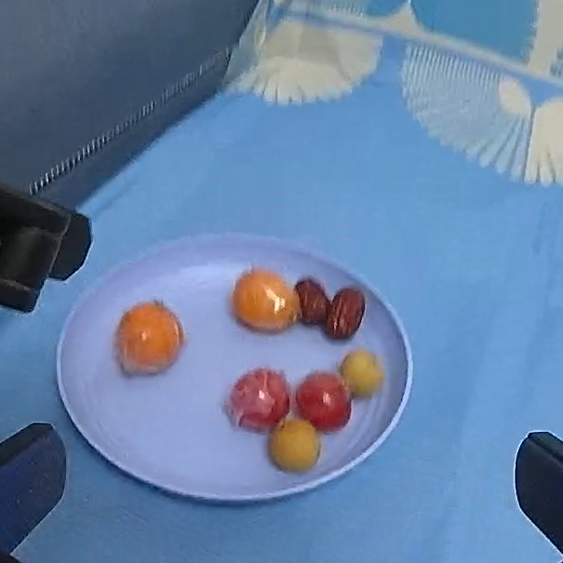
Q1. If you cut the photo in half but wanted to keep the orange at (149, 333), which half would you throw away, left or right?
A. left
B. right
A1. B.

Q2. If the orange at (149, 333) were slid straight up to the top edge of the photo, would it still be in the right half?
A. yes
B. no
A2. B.

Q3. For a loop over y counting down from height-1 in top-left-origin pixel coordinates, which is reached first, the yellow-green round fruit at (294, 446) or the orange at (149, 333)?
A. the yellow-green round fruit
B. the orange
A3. A.

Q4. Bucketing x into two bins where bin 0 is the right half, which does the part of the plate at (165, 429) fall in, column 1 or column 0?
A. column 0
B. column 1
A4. B.

